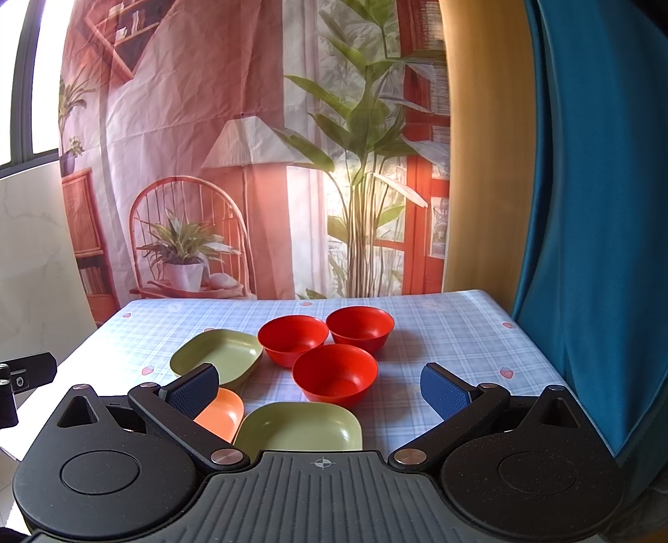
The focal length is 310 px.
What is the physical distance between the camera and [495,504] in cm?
3.8

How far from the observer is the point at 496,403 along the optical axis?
0.074 m

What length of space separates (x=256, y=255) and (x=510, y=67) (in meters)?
0.910

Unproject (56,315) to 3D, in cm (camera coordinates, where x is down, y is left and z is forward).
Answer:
(10.4, 115.1, 100.9)

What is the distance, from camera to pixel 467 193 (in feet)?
2.492

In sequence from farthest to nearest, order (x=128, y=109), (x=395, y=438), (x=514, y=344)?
(x=128, y=109) → (x=514, y=344) → (x=395, y=438)

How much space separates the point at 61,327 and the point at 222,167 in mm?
1053

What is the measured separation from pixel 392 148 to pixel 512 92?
409 mm

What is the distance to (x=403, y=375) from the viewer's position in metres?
0.487

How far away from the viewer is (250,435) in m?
0.368

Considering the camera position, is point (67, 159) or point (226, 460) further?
point (67, 159)

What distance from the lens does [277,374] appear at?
51.0 centimetres

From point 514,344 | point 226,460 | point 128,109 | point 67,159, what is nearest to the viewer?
point 226,460

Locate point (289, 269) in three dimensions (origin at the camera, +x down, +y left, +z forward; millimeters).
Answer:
(-60, 84, 861)

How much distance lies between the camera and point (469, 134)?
688 millimetres

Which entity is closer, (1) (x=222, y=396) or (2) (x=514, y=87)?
(1) (x=222, y=396)

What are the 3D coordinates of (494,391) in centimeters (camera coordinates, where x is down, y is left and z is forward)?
(3.0, -5.3, 8.1)

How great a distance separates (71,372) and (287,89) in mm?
817

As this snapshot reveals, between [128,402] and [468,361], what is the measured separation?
53.7cm

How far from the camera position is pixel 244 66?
0.630 metres

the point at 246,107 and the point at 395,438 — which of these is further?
the point at 246,107

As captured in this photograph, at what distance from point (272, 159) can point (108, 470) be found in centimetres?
78.2

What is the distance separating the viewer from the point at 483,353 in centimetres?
51.4
